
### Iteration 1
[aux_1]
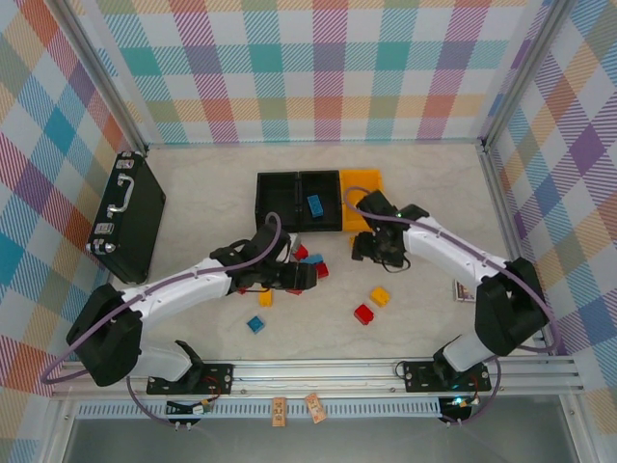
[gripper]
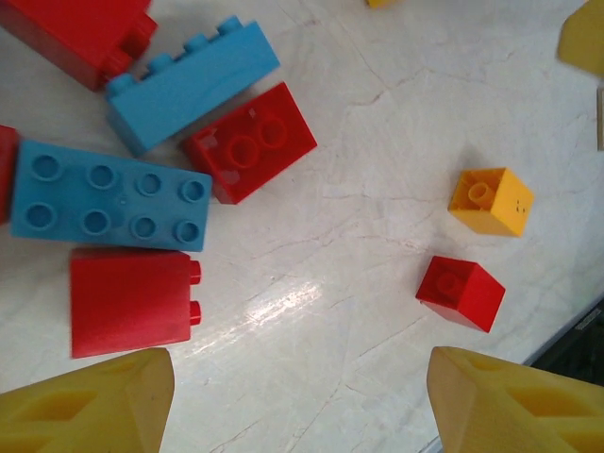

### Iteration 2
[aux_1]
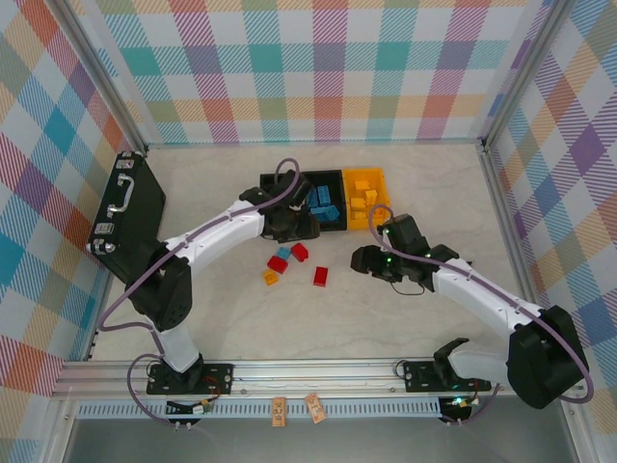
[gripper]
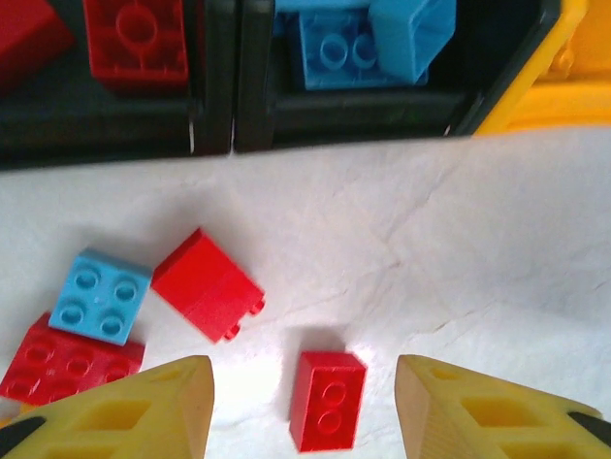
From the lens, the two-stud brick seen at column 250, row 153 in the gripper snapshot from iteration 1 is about 15 centimetres away.
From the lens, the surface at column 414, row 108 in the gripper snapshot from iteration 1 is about 23 centimetres away.
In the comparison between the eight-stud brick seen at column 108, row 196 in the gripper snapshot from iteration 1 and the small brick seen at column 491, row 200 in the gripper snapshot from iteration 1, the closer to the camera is the eight-stud brick.
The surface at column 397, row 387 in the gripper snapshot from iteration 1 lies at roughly 24 centimetres from the camera.
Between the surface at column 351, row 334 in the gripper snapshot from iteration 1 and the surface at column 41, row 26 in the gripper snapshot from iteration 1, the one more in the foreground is the surface at column 41, row 26 in the gripper snapshot from iteration 1.
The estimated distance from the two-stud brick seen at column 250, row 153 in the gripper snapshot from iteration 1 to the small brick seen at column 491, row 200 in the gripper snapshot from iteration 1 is 16 centimetres.
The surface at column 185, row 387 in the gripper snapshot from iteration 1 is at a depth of 17 centimetres.
